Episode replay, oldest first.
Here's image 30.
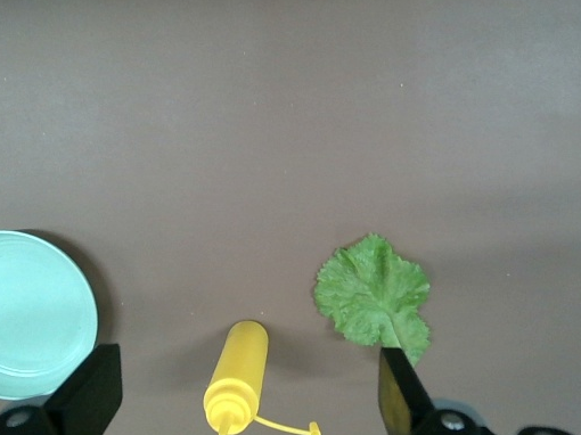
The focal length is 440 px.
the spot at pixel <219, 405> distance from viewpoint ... 14.6 inches
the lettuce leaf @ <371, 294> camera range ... 19.6 inches
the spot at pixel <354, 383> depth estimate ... 20.7 inches
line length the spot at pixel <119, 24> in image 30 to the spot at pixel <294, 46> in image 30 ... 7.5 inches
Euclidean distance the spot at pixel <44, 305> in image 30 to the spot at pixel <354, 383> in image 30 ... 14.7 inches
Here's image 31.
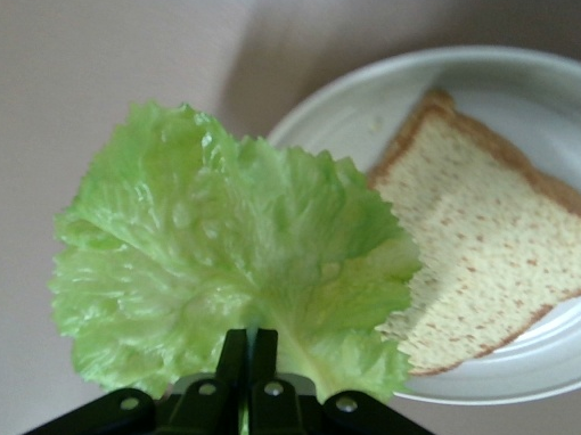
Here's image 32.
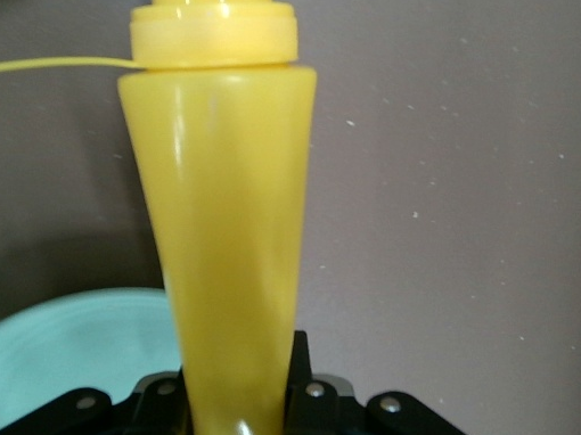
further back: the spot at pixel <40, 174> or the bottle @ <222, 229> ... the spot at pixel <40, 174>
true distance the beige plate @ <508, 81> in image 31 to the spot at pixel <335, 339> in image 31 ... 4.6 inches
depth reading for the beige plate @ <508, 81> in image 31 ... 6.6 inches
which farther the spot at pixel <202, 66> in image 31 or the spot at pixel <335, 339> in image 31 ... the spot at pixel <202, 66> in image 31
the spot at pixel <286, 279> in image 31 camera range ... 5.8 inches
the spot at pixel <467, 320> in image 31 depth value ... 8.9 inches
